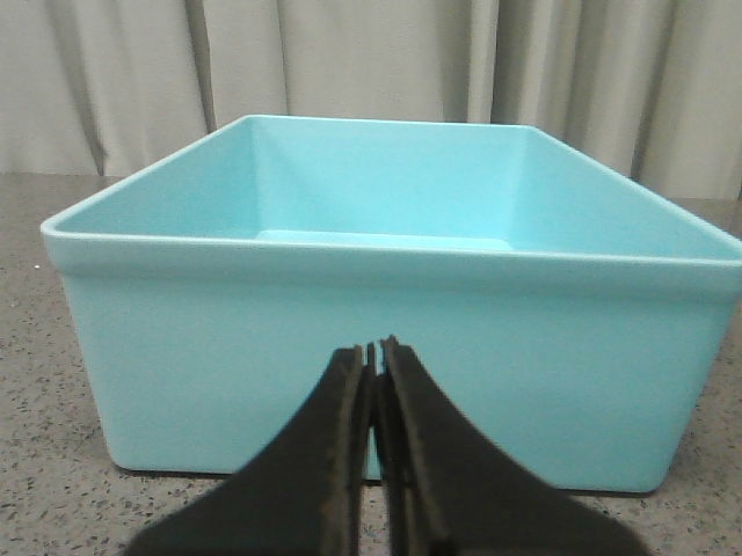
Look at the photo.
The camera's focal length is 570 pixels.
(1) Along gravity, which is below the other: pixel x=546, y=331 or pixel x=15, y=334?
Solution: Pixel x=15, y=334.
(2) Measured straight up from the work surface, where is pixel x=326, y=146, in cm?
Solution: ~8.0 centimetres.
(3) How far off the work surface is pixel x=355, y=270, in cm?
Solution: ~9.4 centimetres.
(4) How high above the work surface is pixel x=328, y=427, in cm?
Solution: ~11.1 centimetres.
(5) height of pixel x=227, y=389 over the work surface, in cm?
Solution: ~4.4 centimetres.
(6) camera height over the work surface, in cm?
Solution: ~16.5 centimetres.
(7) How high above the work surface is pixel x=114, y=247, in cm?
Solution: ~9.9 centimetres.
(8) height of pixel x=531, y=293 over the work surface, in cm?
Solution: ~8.9 centimetres.
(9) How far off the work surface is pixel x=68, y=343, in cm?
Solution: ~0.0 centimetres.
